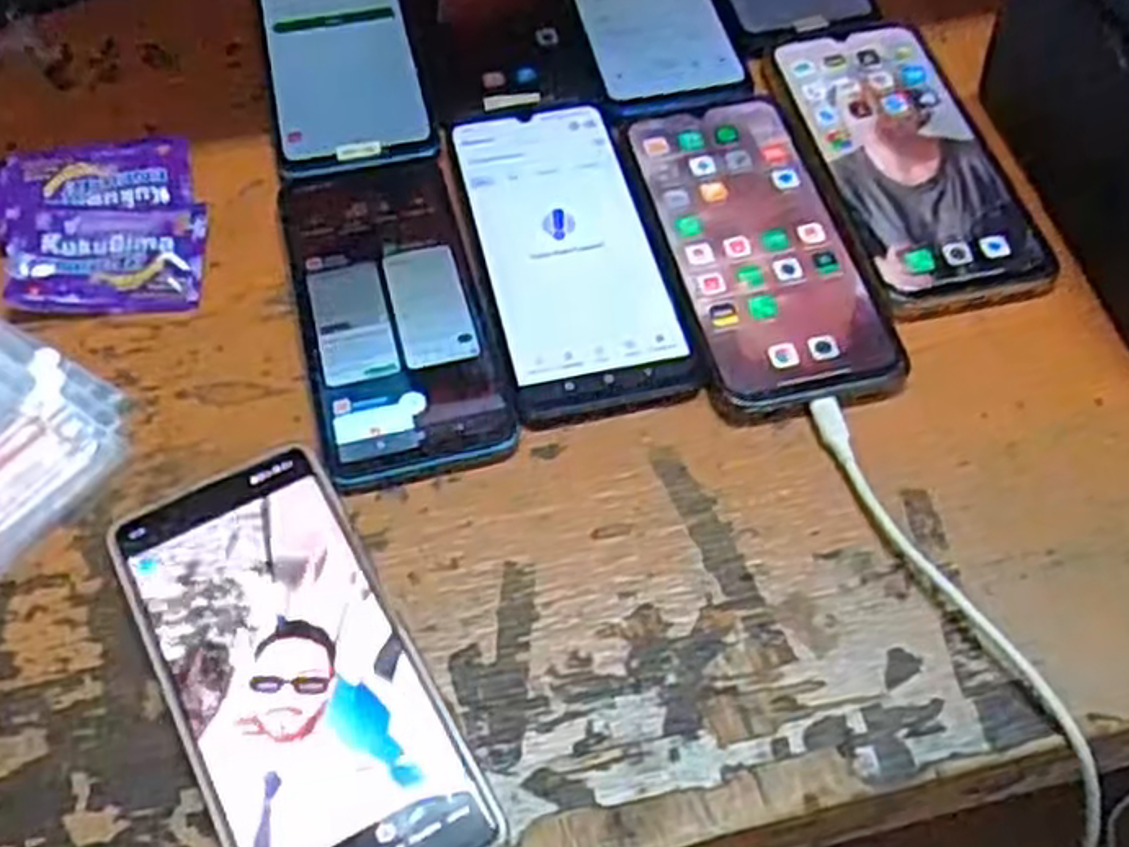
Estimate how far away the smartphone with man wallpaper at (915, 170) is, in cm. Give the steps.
Edge pixels: (846, 30), (985, 303)
Actual size: about 13.9 cm
Apparent size = sqrt((985 - 846)^2 + (303 - 30)^2) = 306 px
Focal length: about 1100 px
Depth = focal length * actual size / apparent size = 1100 * 13.9 / 306 = 50.0 cm
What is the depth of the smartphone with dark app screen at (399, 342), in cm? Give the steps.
Edge pixels: (360, 168), (431, 476)
Actual size: about 13.1 cm
Apparent size = sqrt((431 - 360)^2 + (476 - 168)^2) = 316 px
Depth = focal length * actual size / apparent size = 1100 * 13.1 / 316 = 45.6 cm
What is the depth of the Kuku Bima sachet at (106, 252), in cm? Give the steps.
Edge pixels: (3, 264), (206, 257)
Actual size: about 8.6 cm
Apparent size = sqrt((206 - 3)^2 + (264 - 257)^2) = 203 px
Depth = focal length * actual size / apparent size = 1100 * 8.6 / 203 = 46.6 cm
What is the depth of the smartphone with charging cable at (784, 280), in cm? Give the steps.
Edge pixels: (712, 106), (810, 403)
Actual size: about 13.5 cm
Apparent size = sqrt((810 - 712)^2 + (403 - 106)^2) = 313 px
Depth = focal length * actual size / apparent size = 1100 * 13.5 / 313 = 47.4 cm
